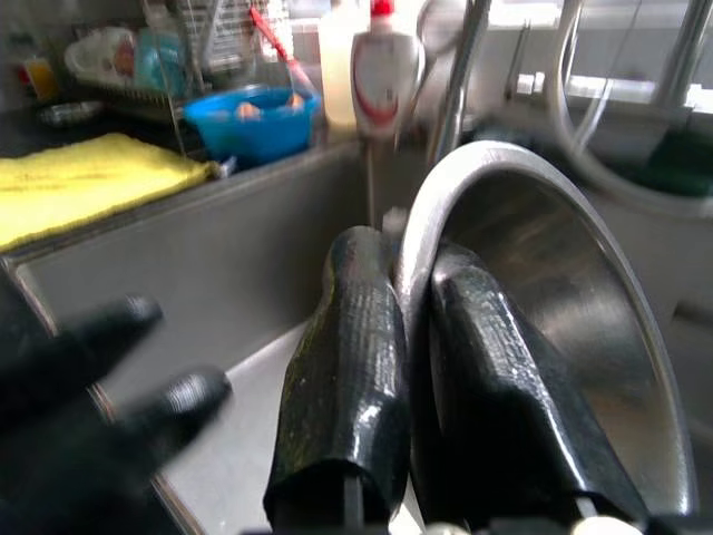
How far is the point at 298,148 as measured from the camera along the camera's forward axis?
0.523 metres

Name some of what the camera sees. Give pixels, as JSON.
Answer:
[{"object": "small steel bowl", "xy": [557, 334]}]

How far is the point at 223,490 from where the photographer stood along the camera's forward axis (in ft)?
1.378

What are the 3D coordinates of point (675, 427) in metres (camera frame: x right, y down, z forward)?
(0.112, 0.058, 0.155)

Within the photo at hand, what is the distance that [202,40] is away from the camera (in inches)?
21.61

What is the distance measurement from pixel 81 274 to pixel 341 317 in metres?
0.401

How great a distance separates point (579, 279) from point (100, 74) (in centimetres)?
78.4

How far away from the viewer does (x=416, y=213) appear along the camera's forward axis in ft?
0.297

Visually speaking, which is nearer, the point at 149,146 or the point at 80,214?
the point at 80,214

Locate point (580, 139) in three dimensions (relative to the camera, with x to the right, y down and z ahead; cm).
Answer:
(19.6, -10.6, 38.7)

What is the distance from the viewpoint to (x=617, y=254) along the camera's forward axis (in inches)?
6.57

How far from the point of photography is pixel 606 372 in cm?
16.8

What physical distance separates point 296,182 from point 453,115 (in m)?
0.245

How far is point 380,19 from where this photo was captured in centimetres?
50.3

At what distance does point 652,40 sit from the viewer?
368mm

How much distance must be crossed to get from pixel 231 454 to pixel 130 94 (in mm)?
543

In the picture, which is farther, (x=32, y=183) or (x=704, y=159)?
(x=32, y=183)
